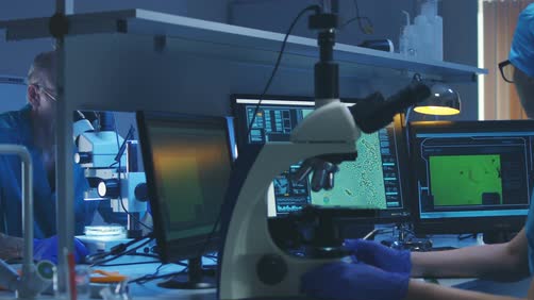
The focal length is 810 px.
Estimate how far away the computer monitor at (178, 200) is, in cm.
175.3
